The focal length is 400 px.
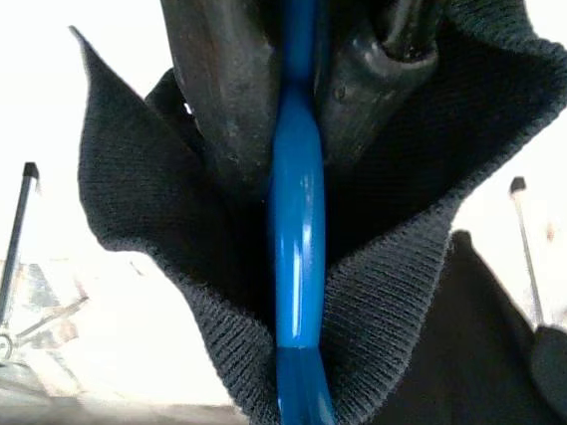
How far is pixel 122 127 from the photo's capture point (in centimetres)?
7.8

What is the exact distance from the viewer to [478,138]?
0.212ft

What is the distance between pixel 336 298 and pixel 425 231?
0.81 inches

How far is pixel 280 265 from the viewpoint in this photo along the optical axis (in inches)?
2.73

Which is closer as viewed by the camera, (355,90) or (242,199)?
(355,90)

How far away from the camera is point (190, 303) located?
0.224 feet

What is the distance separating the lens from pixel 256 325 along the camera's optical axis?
0.241ft

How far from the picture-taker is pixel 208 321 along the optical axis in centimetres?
7.0

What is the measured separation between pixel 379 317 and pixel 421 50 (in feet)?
0.155

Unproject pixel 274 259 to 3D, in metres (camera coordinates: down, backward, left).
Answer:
(0.008, -0.071, 0.002)

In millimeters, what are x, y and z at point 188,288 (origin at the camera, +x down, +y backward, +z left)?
(12, -66, 16)

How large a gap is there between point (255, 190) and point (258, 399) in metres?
0.040

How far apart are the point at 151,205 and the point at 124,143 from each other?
0.044ft

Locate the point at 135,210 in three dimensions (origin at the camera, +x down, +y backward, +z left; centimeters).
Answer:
(0.0, -7.3, 2.7)

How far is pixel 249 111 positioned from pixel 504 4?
44mm

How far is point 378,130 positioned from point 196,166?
0.125 ft

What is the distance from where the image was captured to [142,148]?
3.08 inches

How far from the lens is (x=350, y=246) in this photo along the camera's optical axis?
77 millimetres

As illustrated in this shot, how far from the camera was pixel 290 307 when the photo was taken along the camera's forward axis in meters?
0.071
